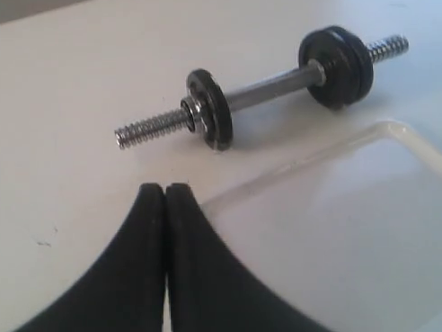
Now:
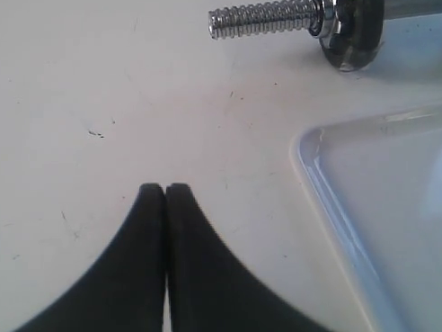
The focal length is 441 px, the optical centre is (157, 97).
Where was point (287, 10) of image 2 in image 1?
[169, 120]
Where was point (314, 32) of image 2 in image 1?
[192, 129]
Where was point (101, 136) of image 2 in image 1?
[48, 245]
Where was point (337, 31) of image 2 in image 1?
[205, 130]
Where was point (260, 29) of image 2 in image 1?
[153, 136]
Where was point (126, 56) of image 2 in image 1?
[54, 167]
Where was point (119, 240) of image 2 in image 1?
on the gripper
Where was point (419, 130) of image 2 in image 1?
[270, 189]
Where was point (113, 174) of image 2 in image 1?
[67, 277]
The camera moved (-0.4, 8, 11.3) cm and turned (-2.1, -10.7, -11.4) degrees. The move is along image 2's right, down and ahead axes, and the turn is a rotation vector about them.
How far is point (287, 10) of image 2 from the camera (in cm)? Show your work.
Same point in image 1: (169, 120)
Lens distortion: small
Without the rotation = (169, 120) rotated by (2.1, 10.7, 11.4) degrees = (249, 114)
Shift in y = 114 - 10 = 104 px
Pixels from centre = 114 - 97 = 17 px
Depth = (focal length * move down - pixels from centre * move ahead) / shift = (441 * 8 - 17 * 11.3) / 104 = (3528 - 192.1) / 104 = 3335.9 / 104 = 32.1 cm
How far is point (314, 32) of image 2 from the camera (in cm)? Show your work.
Same point in image 1: (192, 129)
Lens distortion: small
Without the rotation = (192, 129) rotated by (2.1, 10.7, 11.4) degrees = (271, 128)
Shift in y = 128 - 32 = 96 px
Pixels from centre = 128 - 97 = 31 px
Depth = (focal length * move down - pixels from centre * move ahead) / shift = (441 * 8 - 31 * 11.3) / 96 = (3528 - 350.3) / 96 = 3177.7 / 96 = 33.1 cm
